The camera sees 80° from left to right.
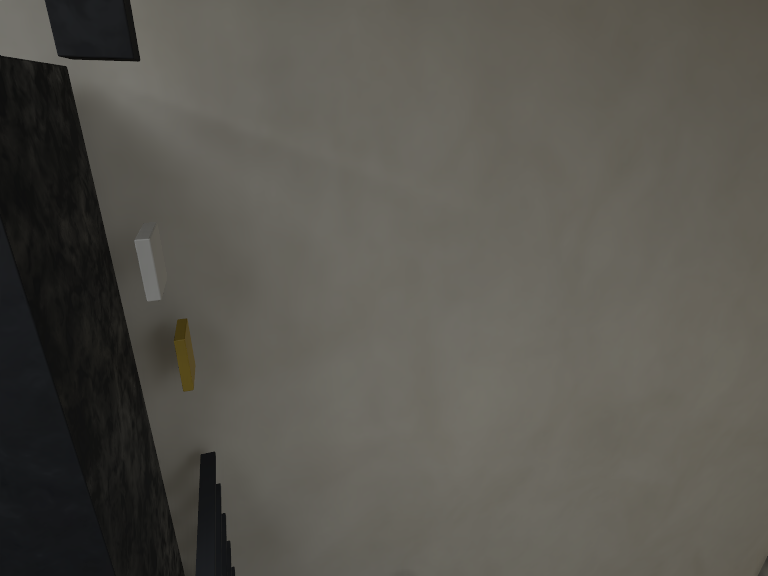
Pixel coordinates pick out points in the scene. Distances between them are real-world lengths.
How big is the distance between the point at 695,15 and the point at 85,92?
4.074 feet

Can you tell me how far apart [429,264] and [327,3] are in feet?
1.786

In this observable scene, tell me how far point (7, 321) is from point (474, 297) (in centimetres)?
89.5

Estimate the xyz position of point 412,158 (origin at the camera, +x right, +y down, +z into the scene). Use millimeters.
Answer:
(58, -265, 938)

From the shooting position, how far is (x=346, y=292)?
1.005m

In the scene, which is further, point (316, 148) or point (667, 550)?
point (667, 550)

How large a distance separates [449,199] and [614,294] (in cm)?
60.6

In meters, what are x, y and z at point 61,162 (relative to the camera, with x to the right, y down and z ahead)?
(-0.414, -0.161, 0.588)

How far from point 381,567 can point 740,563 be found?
6.681 ft

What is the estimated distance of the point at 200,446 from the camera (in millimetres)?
1033

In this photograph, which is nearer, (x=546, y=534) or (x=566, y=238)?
(x=566, y=238)

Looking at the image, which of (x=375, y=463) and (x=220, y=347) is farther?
(x=375, y=463)

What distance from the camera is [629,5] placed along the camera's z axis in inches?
37.95

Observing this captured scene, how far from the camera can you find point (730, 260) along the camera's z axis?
1.377 m

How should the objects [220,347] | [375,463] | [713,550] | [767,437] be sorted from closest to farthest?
[220,347]
[375,463]
[767,437]
[713,550]

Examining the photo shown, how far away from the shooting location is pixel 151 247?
21.36 inches

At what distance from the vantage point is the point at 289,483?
1156 millimetres

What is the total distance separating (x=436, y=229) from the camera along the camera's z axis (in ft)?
3.338

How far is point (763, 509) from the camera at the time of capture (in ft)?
6.936

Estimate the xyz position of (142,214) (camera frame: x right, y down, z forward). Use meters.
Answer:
(-0.430, -0.131, 0.816)

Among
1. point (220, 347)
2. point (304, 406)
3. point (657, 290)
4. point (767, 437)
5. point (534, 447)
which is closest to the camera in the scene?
point (220, 347)

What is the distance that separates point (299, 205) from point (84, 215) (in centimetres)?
36.3

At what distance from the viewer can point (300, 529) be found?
1.228 meters
